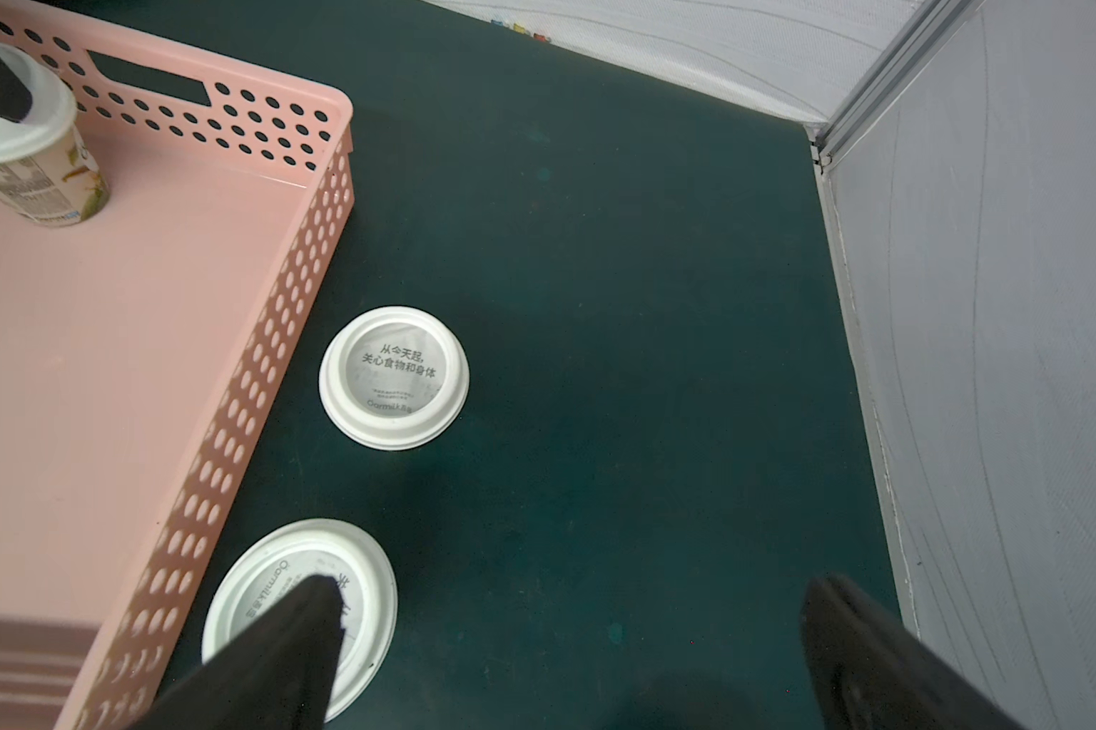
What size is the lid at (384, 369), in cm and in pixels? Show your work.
Physical size ≈ 7.2 cm
Opposite edges: (343, 328), (444, 429)
Apparent size = sqrt((444 - 343)^2 + (429 - 328)^2) = 143 px
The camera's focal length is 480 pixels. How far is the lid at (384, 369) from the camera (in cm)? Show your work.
Depth = focal length * physical size / apparent size = 480 * 7.2 / 143 = 24.2 cm
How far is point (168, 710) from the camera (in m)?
0.063
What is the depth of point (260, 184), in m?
0.364
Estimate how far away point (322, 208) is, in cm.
30.3
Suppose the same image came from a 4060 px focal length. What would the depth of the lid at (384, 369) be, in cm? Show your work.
Depth = focal length * physical size / apparent size = 4060 * 7.2 / 143 = 204.4 cm
